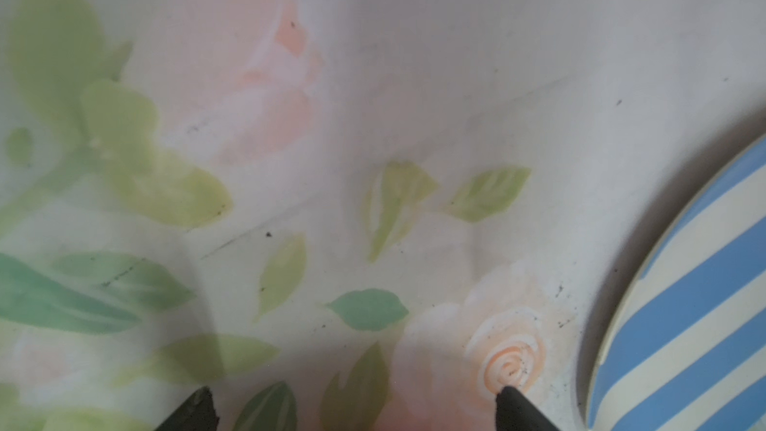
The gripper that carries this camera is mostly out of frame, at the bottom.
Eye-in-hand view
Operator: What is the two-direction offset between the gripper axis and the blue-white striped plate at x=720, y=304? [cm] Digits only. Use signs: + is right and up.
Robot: 18.5, -2.2
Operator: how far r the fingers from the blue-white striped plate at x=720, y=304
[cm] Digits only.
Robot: 19.9
